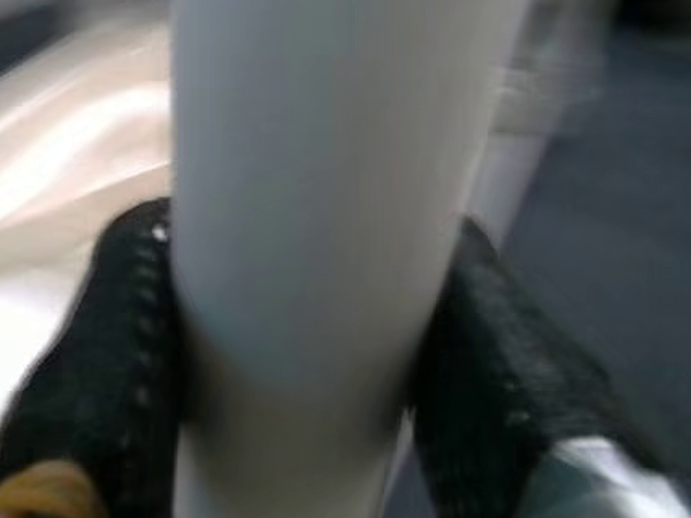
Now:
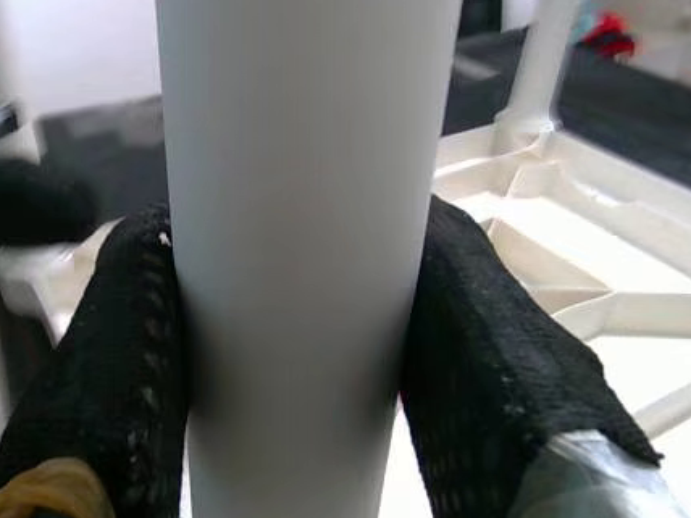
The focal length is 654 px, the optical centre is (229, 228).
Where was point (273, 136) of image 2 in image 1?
moved
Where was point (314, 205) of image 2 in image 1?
moved
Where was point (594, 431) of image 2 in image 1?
on the gripper
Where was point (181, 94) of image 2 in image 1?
moved
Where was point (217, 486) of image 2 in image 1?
on the gripper
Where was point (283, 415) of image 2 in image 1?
moved
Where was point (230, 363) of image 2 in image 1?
on the gripper
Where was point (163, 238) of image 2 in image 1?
on the gripper
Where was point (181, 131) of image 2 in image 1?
moved
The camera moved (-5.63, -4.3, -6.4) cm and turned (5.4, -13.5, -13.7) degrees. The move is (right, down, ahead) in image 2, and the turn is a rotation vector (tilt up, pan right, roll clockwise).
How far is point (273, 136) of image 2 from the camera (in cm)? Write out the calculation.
Same point in image 1: it moved, so can't triangulate
Depth ~ 6.4 cm
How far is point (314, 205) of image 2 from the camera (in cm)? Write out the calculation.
Same point in image 1: it moved, so can't triangulate
Depth ~ 6.6 cm
